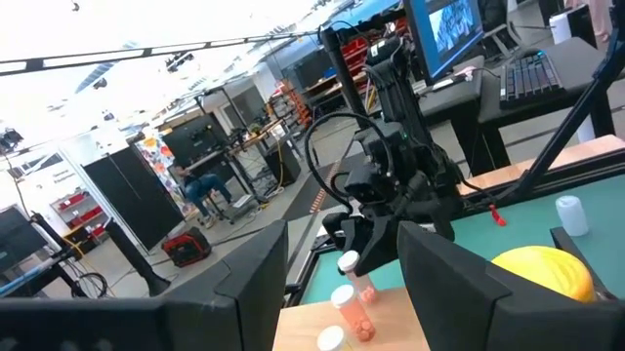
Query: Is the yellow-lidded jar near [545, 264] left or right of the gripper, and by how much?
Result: right 110 millimeters
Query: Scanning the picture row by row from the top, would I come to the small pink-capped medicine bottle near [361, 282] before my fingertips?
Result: no
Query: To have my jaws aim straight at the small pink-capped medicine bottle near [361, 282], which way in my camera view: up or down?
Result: down
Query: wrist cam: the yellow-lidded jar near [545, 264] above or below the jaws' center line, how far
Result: down 43 millimeters
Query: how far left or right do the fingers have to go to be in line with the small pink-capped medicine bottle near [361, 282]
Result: right 45 millimeters
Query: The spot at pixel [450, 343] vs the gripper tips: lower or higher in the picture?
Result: lower
